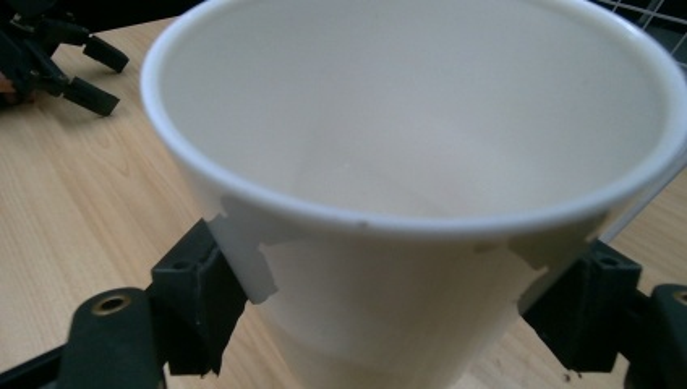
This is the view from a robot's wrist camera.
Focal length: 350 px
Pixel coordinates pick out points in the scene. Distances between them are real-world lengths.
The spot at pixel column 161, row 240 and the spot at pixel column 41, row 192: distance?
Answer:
Roughly 4.7in.
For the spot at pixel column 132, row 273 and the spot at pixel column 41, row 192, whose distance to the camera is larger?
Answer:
The spot at pixel column 41, row 192.
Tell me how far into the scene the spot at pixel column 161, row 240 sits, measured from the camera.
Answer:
Roughly 10.1in.
